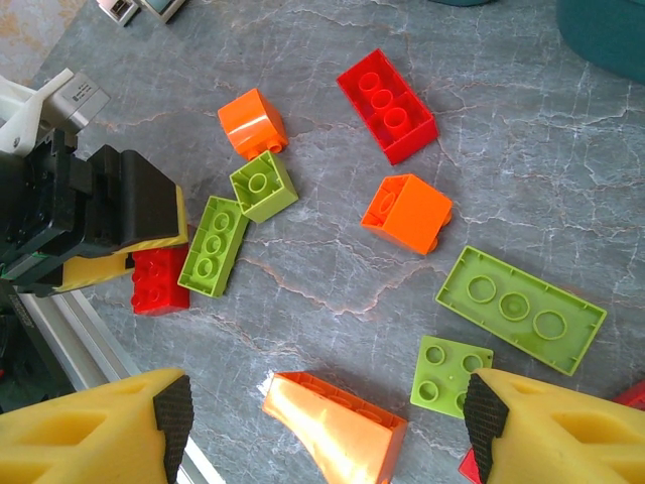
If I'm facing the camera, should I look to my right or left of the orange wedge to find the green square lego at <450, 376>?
left
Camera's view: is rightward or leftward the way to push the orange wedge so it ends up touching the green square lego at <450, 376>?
rightward
